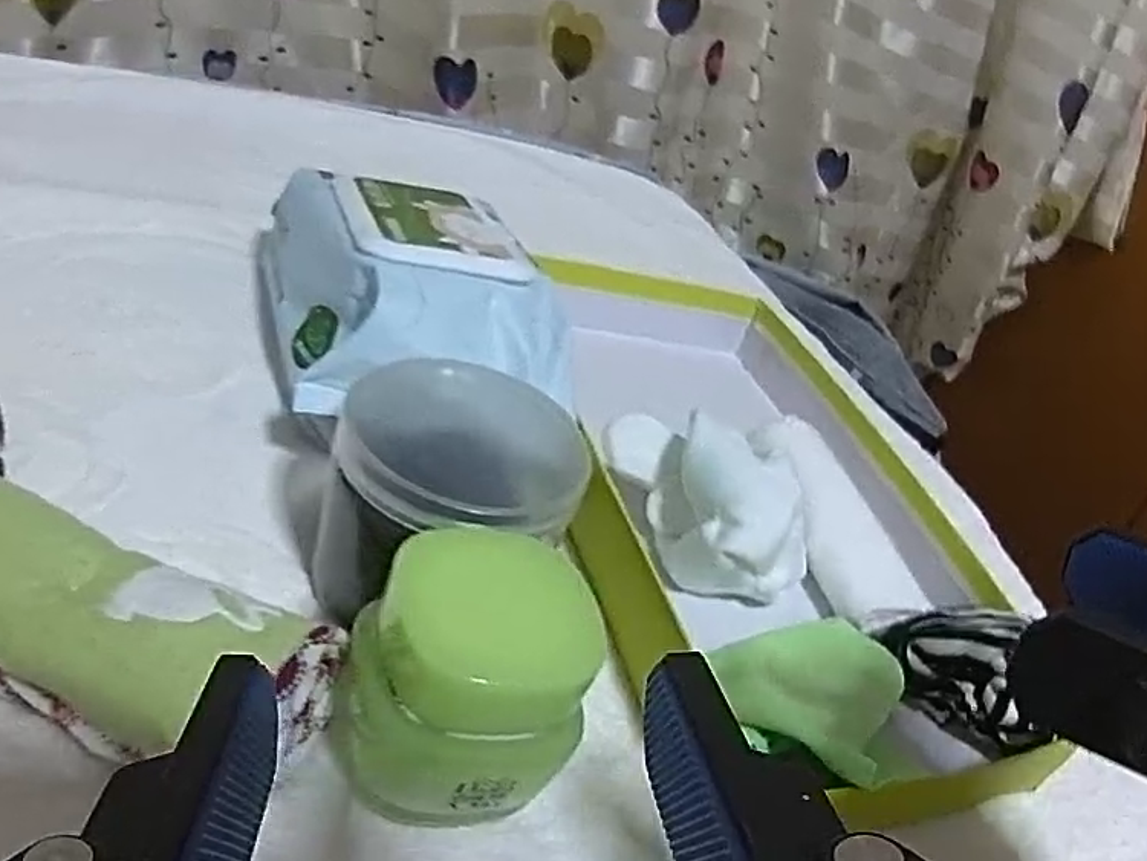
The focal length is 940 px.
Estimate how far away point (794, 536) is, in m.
0.30
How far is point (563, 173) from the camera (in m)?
0.64
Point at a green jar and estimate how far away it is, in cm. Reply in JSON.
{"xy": [476, 655], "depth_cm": 19.1}
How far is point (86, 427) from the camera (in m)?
0.30
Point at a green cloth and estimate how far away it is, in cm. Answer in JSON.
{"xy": [26, 586], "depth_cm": 19.7}
